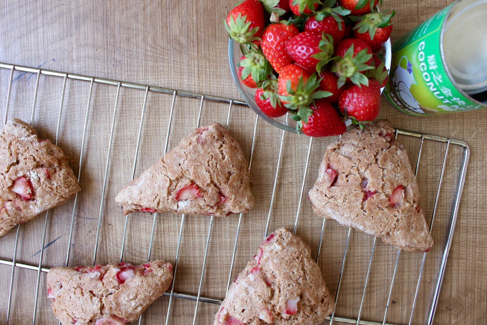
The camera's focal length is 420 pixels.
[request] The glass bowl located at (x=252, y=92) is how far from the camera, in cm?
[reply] about 38.4 centimetres
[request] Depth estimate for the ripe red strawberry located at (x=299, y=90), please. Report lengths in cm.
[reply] about 30.5 centimetres
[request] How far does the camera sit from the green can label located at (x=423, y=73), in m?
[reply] about 0.332 metres
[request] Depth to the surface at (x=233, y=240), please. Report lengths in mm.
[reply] about 424 millimetres
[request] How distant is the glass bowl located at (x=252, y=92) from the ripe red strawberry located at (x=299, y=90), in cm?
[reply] about 8.7 centimetres
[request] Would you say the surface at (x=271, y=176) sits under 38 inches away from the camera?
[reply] yes
